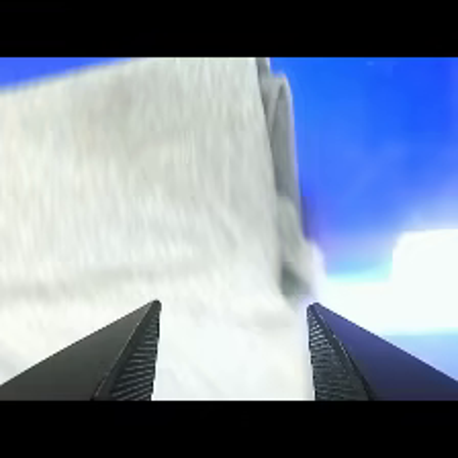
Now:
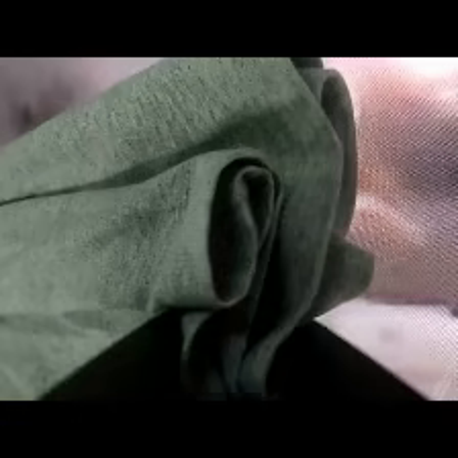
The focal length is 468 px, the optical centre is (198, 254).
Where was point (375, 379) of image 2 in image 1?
on the gripper
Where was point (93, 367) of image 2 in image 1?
on the gripper
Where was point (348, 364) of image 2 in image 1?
on the gripper
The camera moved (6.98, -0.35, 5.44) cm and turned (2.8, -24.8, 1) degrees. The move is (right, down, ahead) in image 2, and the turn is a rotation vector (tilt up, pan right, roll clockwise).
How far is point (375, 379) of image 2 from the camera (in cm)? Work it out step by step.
In image 1: it moves with the camera, so can't triangulate
Depth by eye: about 10.4 cm
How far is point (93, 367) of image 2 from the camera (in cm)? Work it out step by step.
In image 1: it moves with the camera, so can't triangulate
Depth by eye: about 10.8 cm
